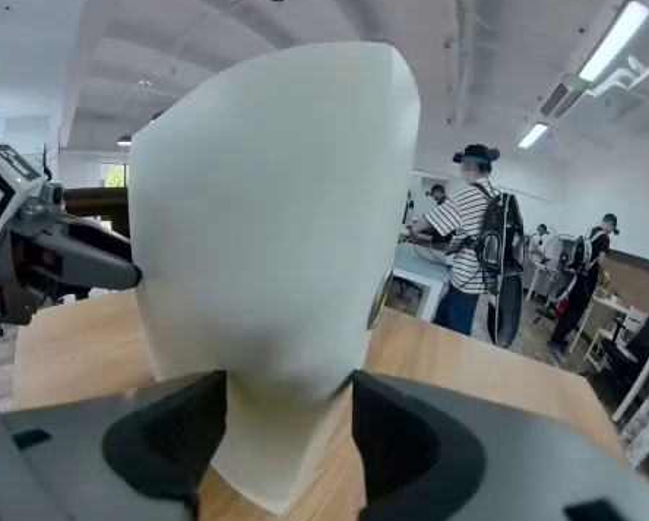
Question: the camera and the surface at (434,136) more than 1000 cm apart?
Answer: Nope

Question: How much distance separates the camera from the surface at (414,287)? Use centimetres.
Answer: ~324.9 cm

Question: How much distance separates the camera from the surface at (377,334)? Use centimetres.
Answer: ~50.8 cm

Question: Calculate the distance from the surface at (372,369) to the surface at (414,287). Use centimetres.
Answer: ~313.8 cm

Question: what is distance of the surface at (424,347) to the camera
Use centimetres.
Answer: ~48.2 cm

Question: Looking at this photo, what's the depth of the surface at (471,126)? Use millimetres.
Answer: ~4387 mm

